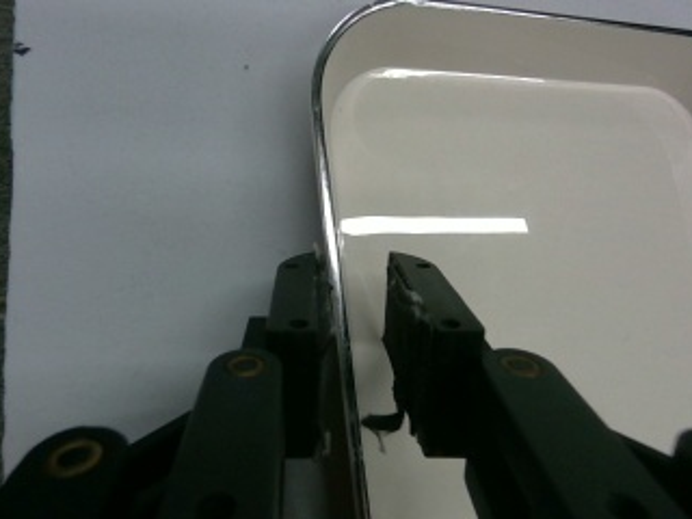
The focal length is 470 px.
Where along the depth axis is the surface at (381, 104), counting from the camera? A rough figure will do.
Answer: About 13 cm from the camera.
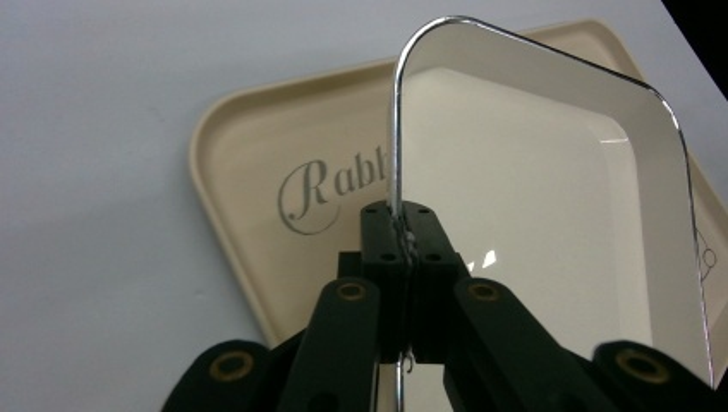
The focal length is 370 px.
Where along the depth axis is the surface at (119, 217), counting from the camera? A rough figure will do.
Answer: About 14 cm from the camera.
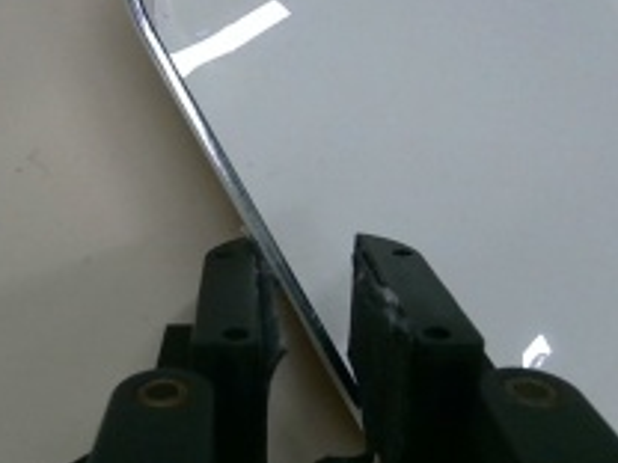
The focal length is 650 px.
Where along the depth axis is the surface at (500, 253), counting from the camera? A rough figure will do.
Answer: About 15 cm from the camera.
